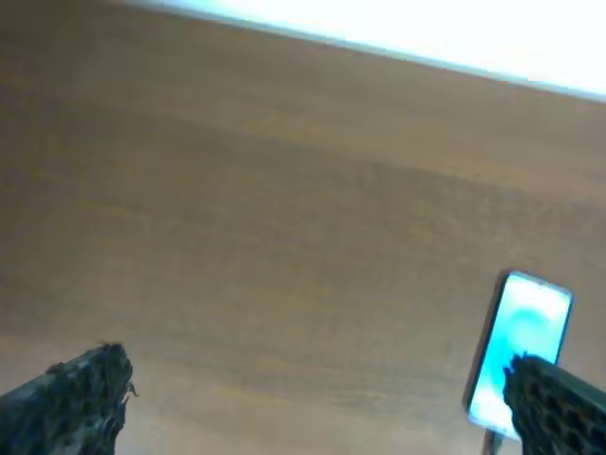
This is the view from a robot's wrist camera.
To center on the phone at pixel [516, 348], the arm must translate right.
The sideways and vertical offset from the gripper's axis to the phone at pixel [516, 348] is 8 inches to the right and 9 inches down.
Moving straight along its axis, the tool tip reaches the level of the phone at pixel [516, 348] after 11 inches.
